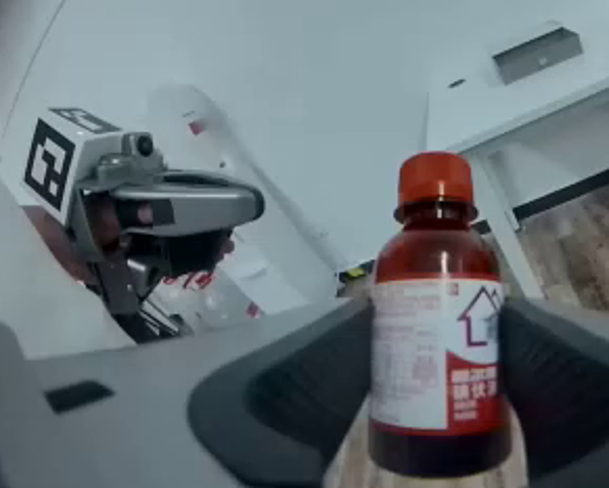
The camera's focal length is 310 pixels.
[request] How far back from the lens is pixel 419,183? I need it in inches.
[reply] 4.2 inches
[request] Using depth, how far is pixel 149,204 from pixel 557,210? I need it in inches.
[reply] 54.5 inches
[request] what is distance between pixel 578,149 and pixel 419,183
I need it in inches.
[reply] 48.8 inches
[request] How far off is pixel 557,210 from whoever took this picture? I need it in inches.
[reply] 40.4 inches
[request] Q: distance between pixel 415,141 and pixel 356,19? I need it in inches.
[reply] 19.8 inches
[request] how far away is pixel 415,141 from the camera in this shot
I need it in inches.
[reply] 43.5 inches
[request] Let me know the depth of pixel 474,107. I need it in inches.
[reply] 23.6 inches
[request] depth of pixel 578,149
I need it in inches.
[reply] 33.0 inches
